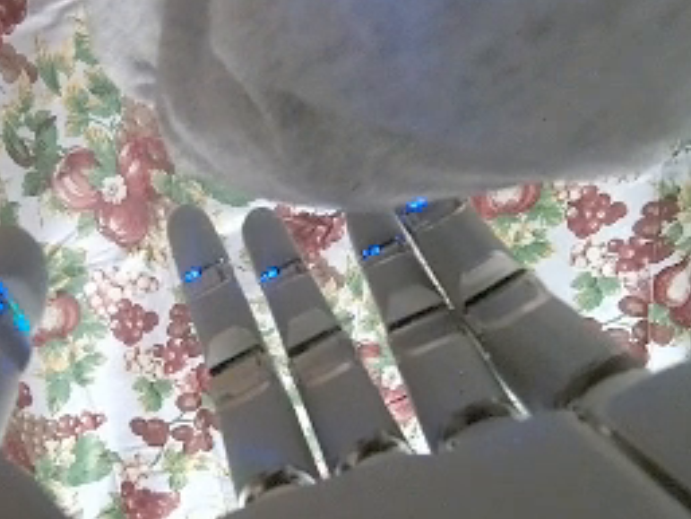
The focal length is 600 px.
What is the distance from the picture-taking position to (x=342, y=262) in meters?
0.75

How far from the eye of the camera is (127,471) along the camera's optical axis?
0.78 meters

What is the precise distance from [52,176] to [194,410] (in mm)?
330

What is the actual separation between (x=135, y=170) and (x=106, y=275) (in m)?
0.13

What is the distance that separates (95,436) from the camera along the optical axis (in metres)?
0.76

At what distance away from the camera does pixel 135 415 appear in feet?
2.50

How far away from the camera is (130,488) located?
2.565 feet

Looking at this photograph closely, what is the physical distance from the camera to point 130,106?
0.66m

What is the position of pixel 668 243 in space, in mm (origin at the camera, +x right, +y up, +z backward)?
(355, 11, -761)

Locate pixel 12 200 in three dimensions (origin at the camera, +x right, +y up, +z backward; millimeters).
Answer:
(-386, 64, -637)

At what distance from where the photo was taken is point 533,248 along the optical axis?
0.77m

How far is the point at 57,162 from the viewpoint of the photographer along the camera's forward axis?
0.64 meters

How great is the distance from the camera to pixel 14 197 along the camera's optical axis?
0.64m

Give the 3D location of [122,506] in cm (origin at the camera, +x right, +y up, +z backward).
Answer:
(-32.1, -32.7, -78.5)
